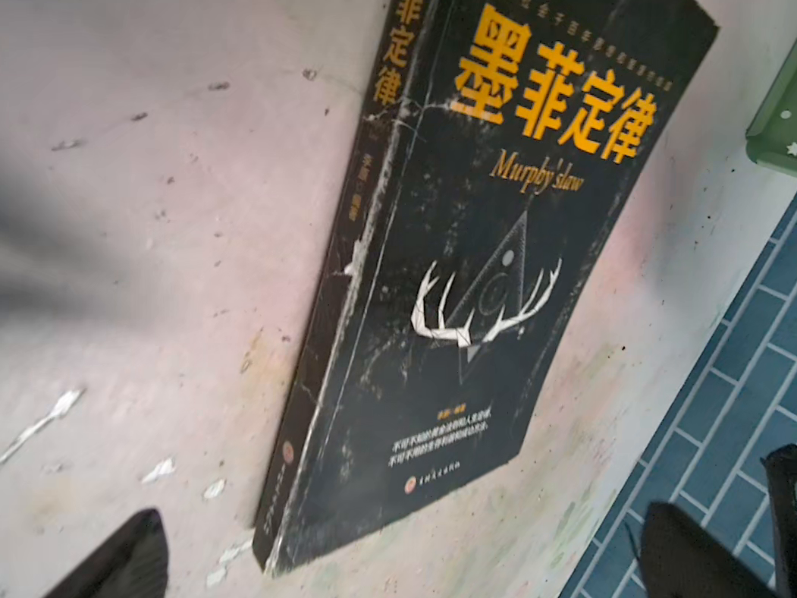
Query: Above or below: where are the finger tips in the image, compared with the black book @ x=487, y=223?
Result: Below.
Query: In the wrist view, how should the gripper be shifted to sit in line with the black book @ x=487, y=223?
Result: Right: 3.1 cm and up: 1.3 cm.
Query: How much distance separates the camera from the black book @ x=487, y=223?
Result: 17.3 cm.
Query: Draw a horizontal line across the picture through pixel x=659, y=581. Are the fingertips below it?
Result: No.
